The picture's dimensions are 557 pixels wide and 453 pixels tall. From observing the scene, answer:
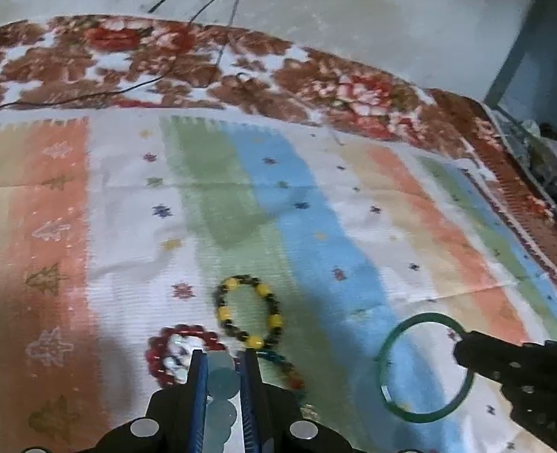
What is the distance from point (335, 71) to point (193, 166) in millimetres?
620

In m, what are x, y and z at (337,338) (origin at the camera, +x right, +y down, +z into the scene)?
(0.063, 0.114, 0.355)

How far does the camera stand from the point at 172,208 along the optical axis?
0.41 metres

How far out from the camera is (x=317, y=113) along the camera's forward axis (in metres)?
0.81

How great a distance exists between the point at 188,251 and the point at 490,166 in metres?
1.09

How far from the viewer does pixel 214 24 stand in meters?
0.85

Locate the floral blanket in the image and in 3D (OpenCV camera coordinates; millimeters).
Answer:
[113,55], at (-343, -392, 663)

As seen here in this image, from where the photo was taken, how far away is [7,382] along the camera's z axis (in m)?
0.20

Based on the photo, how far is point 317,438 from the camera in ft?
0.23

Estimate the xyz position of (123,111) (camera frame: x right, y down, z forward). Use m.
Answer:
(-0.250, -0.201, 0.536)

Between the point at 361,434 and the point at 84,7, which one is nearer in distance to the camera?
the point at 361,434

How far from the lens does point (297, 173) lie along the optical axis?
22.40 inches

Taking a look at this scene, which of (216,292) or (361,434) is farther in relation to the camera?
(216,292)

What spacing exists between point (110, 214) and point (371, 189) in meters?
0.44

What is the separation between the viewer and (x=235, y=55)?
0.83 m

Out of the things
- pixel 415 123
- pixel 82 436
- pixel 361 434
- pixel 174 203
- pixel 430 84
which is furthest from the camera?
pixel 430 84

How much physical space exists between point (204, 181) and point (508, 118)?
1.46 meters

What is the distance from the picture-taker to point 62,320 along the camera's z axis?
25.8cm
